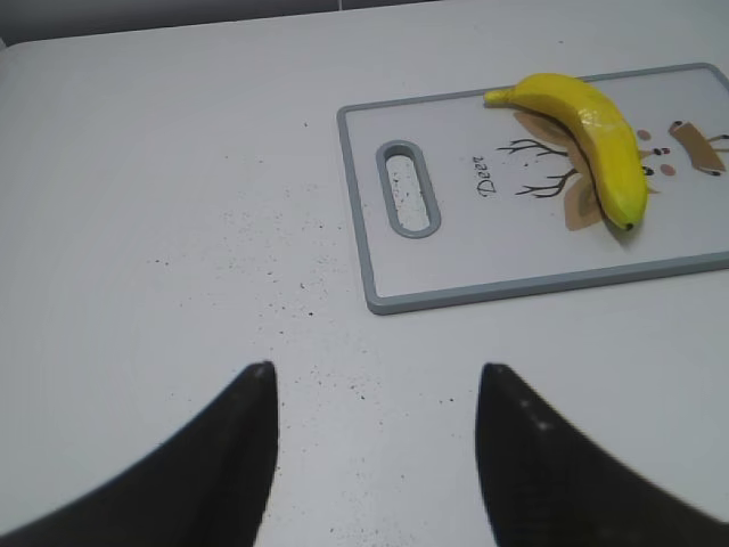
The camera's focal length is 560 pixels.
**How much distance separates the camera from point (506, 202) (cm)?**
Roughly 44.1 cm.

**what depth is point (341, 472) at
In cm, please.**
Roughly 32.6 cm.

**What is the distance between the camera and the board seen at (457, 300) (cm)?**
Roughly 39.1 cm.

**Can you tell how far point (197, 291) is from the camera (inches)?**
Roughly 16.1 in.

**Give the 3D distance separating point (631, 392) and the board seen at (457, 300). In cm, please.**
Roughly 12.1 cm.

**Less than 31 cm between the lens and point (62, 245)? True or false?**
False.

